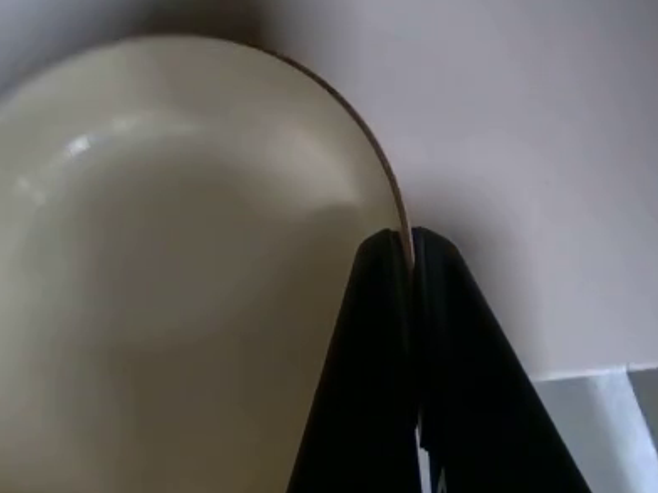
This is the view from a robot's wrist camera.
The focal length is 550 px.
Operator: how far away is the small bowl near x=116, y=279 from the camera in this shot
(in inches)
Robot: 7.5 in.
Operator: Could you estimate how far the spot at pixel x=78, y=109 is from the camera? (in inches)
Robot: 7.2 in.
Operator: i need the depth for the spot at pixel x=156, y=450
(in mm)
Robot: 179 mm.
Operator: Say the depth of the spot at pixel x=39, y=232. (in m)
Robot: 0.194 m.
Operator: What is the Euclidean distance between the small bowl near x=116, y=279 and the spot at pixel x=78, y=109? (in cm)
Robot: 5.6 cm.
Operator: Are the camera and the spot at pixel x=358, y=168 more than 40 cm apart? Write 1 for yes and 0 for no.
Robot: 0
